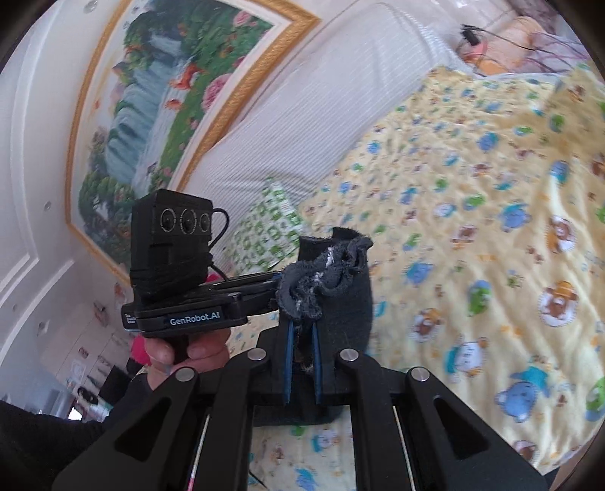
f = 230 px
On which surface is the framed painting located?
On the wall.
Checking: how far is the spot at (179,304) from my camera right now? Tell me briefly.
The depth of the spot at (179,304) is 4.8 inches.
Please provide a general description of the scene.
The photo shows a bed covered with a yellow sheet printed with colourful cartoon figures, with a framed painting of a waterfall and flowers on the wall nearby. In the foreground, black gripper jaws and a second, hand-held device are positioned around a dark piece of fabric.
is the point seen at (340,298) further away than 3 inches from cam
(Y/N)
Y
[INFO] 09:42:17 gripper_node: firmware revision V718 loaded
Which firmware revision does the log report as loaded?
The log reports that firmware revision V718 was loaded.
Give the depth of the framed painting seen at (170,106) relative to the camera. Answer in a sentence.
The framed painting seen at (170,106) sits 30.1 inches from the camera.
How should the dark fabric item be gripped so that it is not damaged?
Gently, without pulling or stretching it.
